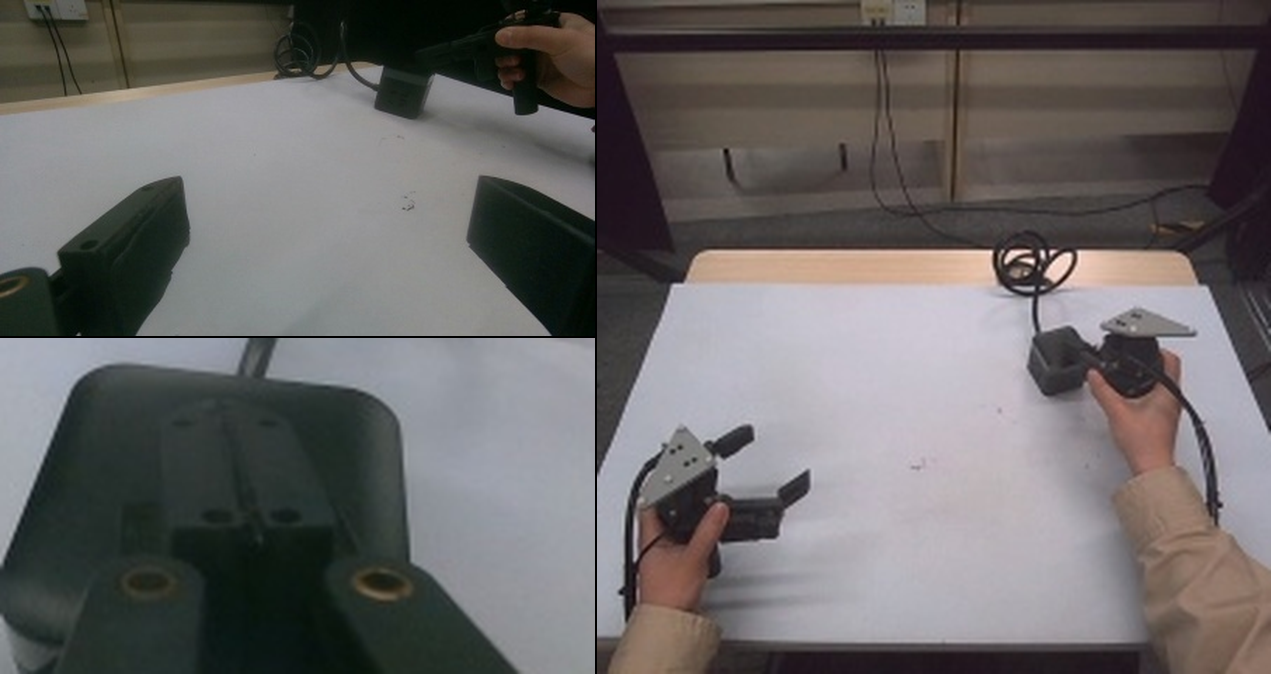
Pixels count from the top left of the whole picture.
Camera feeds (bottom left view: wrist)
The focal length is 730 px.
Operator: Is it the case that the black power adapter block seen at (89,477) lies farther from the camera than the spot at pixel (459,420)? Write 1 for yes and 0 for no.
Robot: 0
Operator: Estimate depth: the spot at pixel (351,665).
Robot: Estimated at 7.0 centimetres.
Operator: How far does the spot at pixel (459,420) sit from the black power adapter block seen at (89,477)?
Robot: My estimate is 13.7 centimetres.
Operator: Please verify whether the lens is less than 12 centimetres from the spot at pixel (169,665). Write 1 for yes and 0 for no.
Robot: 1
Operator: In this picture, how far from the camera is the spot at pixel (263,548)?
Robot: Approximately 7.9 centimetres.
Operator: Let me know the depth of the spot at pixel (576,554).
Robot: I'd say 19.3 centimetres.
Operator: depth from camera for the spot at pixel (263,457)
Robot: 9.3 centimetres.
